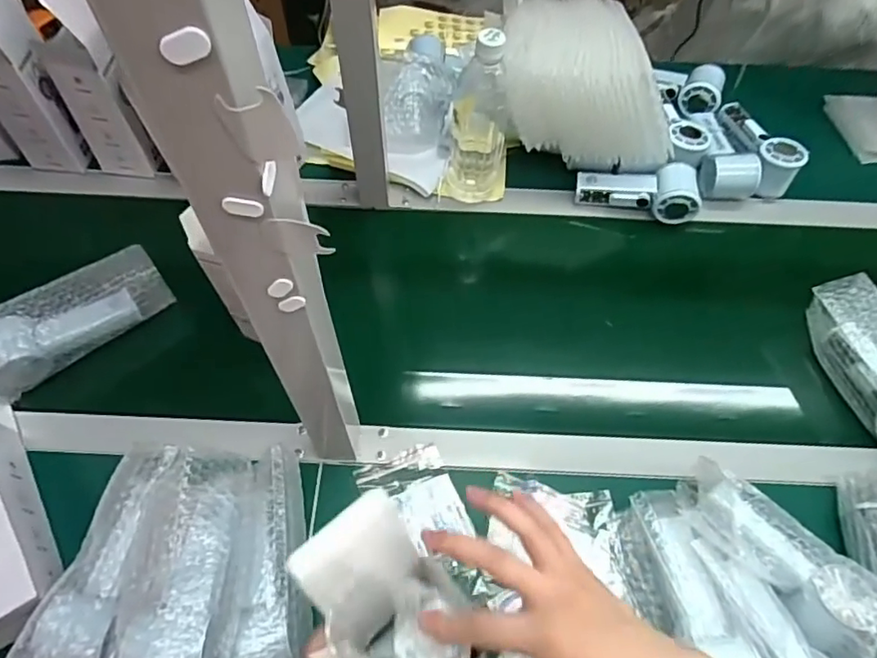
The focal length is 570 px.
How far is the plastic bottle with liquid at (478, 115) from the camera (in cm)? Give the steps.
Endpoints: (491, 26), (472, 203)
Actual span ≈ 21.4 cm
Apparent span = √((491 - 472)² + (203 - 26)²) = 178 px
Depth = focal length · actual span / apparent span = 570 · 21.4 / 178 = 68.5 cm
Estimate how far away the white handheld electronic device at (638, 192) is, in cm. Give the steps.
Endpoints: (576, 202), (699, 190)
Actual span ≈ 16.2 cm
Apparent span = √((699 - 576)² + (202 - 190)²) = 124 px
Depth = focal length · actual span / apparent span = 570 · 16.2 / 124 = 74.5 cm
